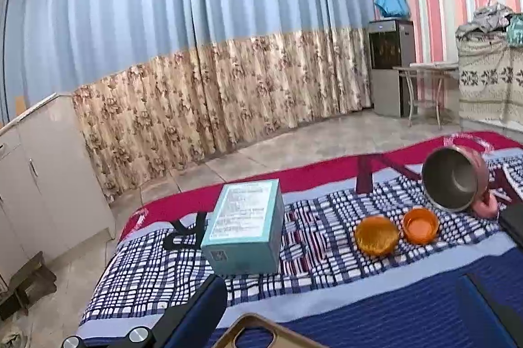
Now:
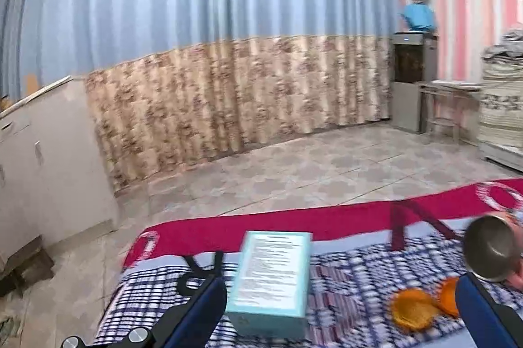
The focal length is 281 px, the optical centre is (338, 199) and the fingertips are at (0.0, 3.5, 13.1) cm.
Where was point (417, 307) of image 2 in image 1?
[381, 235]
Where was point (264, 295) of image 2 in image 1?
[235, 228]
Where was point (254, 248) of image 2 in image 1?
[228, 195]
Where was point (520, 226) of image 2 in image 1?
[485, 164]
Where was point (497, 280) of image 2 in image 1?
[463, 210]
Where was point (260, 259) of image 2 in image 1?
[233, 203]
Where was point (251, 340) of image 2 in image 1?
[227, 277]
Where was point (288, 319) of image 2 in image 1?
[256, 247]
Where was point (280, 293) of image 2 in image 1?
[250, 225]
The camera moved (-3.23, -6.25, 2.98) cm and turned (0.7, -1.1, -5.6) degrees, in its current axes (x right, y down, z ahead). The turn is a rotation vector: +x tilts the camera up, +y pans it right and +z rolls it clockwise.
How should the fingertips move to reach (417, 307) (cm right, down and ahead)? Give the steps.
In image 1: (381, 235)
Lens distortion: too large to triangulate
Estimated depth ~ 24.8 cm
Right of the camera ~ 7.6 cm
Down from the camera ~ 10.5 cm
From the fingertips = (right, down, depth) - fingertips = (7.6, 10.5, 24.8) - (0.0, 3.5, 13.1) = (7.6, 7.0, 11.7) cm
Between the fingers? no
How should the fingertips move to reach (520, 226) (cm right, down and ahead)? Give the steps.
In image 1: (485, 164)
Lens distortion: too large to triangulate
Estimated depth ~ 27.3 cm
Right of the camera ~ 20.9 cm
Down from the camera ~ 3.1 cm
From the fingertips = (right, down, depth) - fingertips = (20.9, 3.1, 27.3) - (0.0, 3.5, 13.1) = (20.9, -0.4, 14.2) cm
Between the fingers? no
